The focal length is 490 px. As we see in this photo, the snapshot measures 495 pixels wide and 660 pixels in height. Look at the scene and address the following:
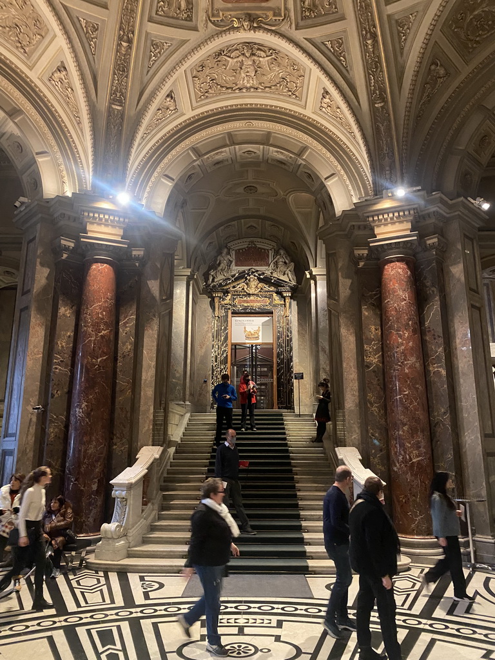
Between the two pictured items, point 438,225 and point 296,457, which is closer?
point 438,225

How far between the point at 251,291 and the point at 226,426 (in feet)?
19.5

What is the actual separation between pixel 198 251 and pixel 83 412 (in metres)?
7.85

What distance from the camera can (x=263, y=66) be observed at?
8.91m

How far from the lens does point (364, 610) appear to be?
3426 mm

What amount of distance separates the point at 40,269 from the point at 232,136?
4.66 metres

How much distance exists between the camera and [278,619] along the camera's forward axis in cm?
444

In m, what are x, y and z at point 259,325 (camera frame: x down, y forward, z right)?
(-0.15, 15.62, 0.38)

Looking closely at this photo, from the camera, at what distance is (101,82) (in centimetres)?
841

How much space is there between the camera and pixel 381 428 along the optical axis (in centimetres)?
791

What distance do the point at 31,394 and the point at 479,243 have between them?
349 inches

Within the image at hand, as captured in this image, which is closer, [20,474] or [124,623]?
[124,623]

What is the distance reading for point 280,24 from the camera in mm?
8336

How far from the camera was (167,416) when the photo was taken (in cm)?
902

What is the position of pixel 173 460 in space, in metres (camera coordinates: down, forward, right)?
(2.50, 9.41, -1.42)

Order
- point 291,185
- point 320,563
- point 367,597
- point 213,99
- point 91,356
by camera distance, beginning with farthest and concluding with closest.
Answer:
point 291,185
point 213,99
point 91,356
point 320,563
point 367,597

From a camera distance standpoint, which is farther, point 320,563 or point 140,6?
point 140,6

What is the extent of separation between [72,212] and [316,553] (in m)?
6.39

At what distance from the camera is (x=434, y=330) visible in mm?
7754

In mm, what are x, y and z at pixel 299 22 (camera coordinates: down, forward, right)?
(-5169, 8281, 873)

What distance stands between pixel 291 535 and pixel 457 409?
3156 millimetres

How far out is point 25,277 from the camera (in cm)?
823

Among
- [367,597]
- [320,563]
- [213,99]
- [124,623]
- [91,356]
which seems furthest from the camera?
[213,99]
